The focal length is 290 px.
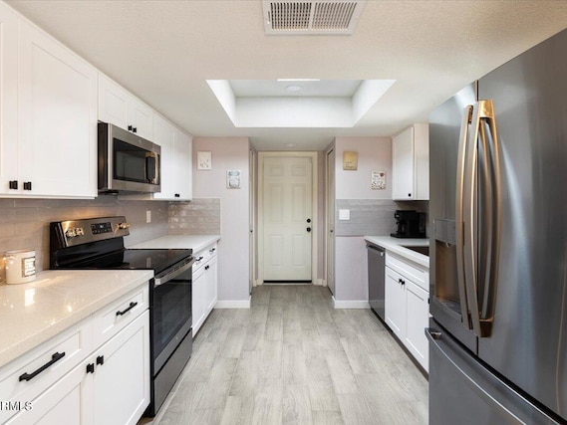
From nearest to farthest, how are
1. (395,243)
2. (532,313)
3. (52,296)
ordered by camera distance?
(532,313) → (52,296) → (395,243)

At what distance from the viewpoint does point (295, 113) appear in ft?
10.6

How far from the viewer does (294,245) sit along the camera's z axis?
4729 millimetres

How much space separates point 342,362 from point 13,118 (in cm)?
264

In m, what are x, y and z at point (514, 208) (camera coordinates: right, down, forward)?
(0.69, -0.01, 0.88)

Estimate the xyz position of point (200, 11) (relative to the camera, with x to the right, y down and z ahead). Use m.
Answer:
(-0.36, -0.88, 1.27)

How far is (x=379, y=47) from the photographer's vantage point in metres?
1.57

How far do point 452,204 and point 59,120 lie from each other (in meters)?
1.90

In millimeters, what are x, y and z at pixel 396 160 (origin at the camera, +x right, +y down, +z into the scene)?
(1367, -629, 3554)

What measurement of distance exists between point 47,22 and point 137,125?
945mm

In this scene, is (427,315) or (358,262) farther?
(358,262)

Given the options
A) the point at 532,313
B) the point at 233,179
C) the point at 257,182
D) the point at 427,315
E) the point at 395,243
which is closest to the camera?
the point at 532,313

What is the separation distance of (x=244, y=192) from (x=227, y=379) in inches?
84.0

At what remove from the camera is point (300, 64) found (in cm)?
175

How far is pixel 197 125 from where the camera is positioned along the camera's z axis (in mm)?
3142

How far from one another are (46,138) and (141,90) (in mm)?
922

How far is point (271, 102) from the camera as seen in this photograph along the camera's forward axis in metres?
3.21

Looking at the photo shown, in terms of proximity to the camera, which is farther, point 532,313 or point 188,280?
point 188,280

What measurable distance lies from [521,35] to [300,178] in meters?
3.36

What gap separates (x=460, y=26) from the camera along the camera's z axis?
4.58 ft

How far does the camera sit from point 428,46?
61.6 inches

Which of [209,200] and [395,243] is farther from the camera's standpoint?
[209,200]

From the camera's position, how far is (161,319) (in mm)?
1894
